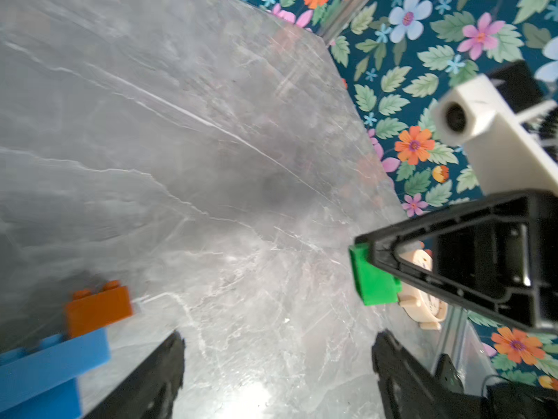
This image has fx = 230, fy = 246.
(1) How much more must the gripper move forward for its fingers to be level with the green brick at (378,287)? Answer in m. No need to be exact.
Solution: Still 0.04 m.
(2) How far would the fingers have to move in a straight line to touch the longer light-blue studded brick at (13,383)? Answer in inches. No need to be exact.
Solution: Estimated at 6 in.
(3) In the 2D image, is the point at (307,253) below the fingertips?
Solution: No.
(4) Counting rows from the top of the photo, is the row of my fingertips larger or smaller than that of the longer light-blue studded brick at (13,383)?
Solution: The row number is smaller for the fingertips.
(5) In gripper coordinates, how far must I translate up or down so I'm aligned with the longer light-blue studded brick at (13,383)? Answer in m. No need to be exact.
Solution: It's 0.04 m down.
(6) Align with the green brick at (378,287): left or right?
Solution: It's right for the green brick at (378,287).
